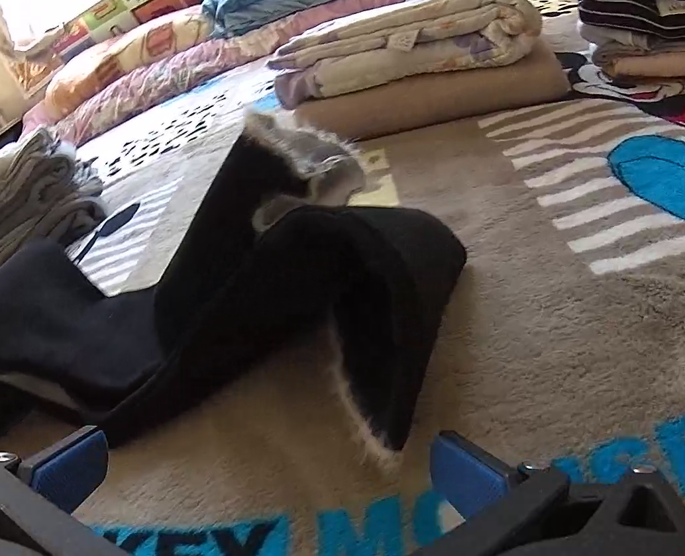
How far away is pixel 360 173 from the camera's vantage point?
22.4 centimetres

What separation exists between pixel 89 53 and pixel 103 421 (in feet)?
5.098

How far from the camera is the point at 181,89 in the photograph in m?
1.156

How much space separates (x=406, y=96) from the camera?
0.389 m

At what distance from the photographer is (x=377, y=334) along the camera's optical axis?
20.7 cm

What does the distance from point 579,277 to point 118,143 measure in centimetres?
100.4

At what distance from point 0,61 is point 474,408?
212.8 centimetres

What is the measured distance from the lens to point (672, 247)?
196 millimetres

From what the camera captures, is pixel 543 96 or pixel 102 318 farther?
pixel 543 96

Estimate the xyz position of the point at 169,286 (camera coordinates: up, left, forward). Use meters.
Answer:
(-0.003, 0.080, 0.220)

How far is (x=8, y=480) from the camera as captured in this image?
6.7 centimetres

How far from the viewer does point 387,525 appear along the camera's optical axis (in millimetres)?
149

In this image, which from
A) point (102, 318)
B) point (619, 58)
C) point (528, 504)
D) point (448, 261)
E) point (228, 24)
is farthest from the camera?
point (228, 24)

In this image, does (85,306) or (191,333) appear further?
(85,306)

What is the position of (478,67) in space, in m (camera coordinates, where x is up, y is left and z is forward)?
(0.173, -0.116, 0.371)

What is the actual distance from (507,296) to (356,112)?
24.9 centimetres

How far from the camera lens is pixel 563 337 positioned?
0.601 feet

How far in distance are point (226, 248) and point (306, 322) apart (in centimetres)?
5.6

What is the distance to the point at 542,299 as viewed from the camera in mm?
204

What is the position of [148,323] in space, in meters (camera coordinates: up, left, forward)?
(-0.026, 0.112, 0.272)

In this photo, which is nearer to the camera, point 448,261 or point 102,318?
point 448,261

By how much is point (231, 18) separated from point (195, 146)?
696 mm

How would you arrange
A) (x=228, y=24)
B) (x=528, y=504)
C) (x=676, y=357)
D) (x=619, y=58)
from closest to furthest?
1. (x=528, y=504)
2. (x=676, y=357)
3. (x=619, y=58)
4. (x=228, y=24)
